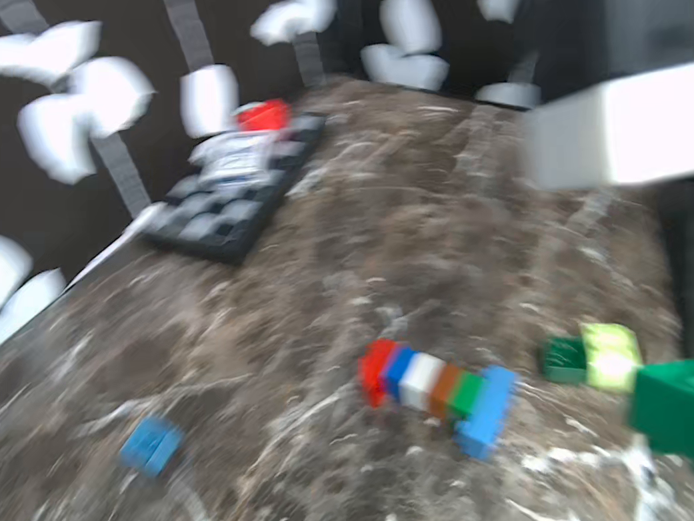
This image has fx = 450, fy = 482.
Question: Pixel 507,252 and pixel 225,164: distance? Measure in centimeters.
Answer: 36.4 cm

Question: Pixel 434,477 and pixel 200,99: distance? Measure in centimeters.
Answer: 57.3 cm

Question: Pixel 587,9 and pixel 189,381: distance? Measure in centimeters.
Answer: 42.2 cm

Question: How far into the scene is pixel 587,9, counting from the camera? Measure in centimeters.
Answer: 9.3 cm

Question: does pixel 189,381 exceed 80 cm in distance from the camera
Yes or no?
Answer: no

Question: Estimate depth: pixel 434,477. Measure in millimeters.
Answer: 334 mm

